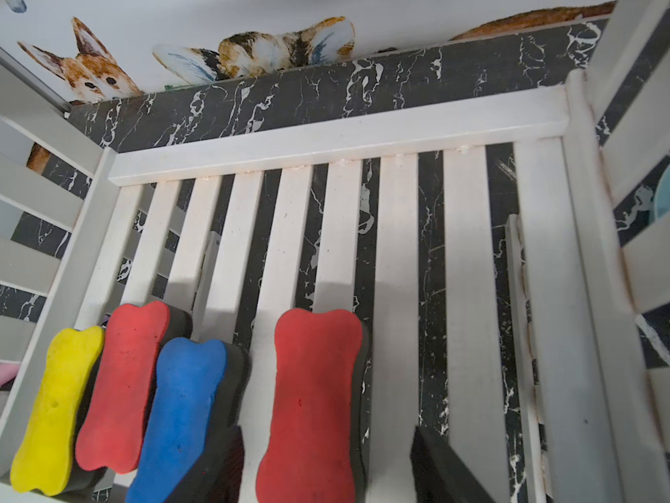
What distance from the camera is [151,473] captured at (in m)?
0.131

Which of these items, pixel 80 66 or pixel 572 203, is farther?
pixel 80 66

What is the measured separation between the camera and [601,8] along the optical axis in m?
0.346

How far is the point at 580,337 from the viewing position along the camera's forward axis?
4.88 inches

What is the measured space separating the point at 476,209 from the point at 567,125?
0.051 m

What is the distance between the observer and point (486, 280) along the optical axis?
0.459 feet

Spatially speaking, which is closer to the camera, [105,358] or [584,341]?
[584,341]

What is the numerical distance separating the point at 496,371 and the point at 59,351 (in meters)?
0.213

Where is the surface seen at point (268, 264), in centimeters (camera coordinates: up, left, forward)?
(-0.7, 3.6, 17.6)

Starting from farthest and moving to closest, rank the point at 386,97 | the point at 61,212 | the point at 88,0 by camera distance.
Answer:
the point at 88,0, the point at 386,97, the point at 61,212

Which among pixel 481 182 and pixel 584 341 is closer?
pixel 584 341

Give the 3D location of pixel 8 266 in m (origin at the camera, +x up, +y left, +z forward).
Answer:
(-0.008, 0.181, 0.177)

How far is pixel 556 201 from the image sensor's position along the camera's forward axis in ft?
0.474

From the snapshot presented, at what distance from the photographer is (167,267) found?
0.686 feet

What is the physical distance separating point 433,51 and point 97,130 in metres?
0.516

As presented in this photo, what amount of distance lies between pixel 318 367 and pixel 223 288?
79mm

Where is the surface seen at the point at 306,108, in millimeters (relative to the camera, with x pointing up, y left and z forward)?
(163, 36, 403)

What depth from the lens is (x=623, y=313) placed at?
0.112 meters

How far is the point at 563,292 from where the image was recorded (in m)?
0.131

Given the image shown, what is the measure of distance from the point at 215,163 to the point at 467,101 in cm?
14.8

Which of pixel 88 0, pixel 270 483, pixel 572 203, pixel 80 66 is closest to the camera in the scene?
pixel 270 483

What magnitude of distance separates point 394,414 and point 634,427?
0.075 meters

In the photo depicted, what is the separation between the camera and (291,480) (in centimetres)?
11.4
